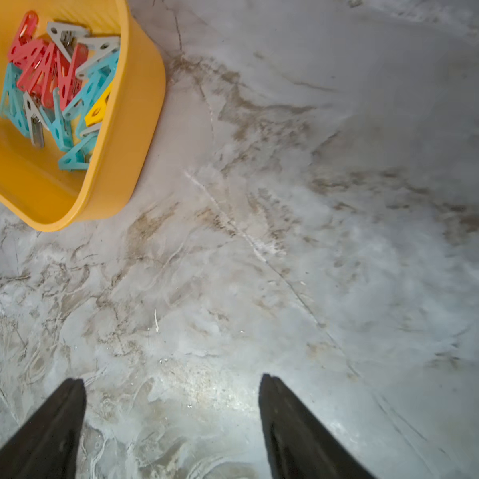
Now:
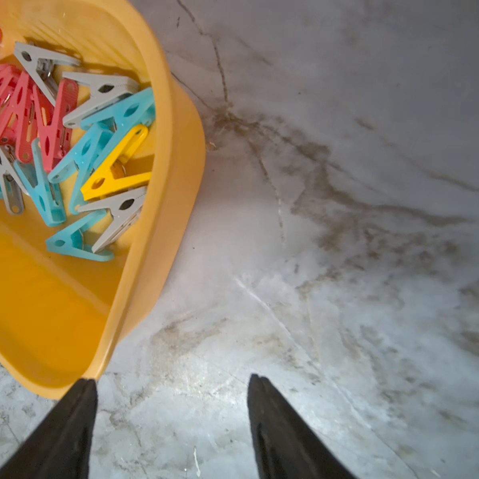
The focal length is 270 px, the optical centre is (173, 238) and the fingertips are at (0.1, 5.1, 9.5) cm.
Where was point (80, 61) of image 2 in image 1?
[90, 32]
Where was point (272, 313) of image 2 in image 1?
[206, 191]
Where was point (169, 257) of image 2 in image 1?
[139, 158]
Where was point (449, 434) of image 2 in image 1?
[309, 253]
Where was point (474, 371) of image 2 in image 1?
[321, 205]
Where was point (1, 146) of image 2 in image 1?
[31, 96]
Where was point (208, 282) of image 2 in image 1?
[167, 178]
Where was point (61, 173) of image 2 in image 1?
[71, 110]
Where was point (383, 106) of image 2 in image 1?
[268, 43]
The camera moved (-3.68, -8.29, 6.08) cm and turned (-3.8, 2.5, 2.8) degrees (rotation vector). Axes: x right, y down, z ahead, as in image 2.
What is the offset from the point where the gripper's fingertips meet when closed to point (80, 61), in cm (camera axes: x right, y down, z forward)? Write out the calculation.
Same point in image 1: (90, 32)
Lens distortion: small, but non-square pixels can throw off triangulation
Estimated depth: about 16.8 cm
Right of the camera: about -5.8 cm
Down from the camera: about -10.3 cm
From the fingertips = (right, down, depth) - fingertips = (-5.8, -10.3, 16.8) - (0.1, 5.1, 9.5) = (-5.9, -15.4, 7.3) cm
Is that point where the fingertips would close? no
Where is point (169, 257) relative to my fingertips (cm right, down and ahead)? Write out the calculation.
Same point in image 1: (139, 158)
Lens distortion: small, but non-square pixels can throw off triangulation
Estimated depth: about 14.0 cm
Right of the camera = (x - centre x) * depth / focal length = (169 - 173) * 14.0 / 270 = -0.2 cm
Down from the camera = (y - centre y) * depth / focal length = (257 - 238) * 14.0 / 270 = 1.0 cm
From the fingertips = (right, down, depth) - fingertips = (-0.2, 1.0, 14.0) - (0.1, 5.1, 9.5) = (-0.3, -4.1, 4.5) cm
Is that point where the fingertips would close? no
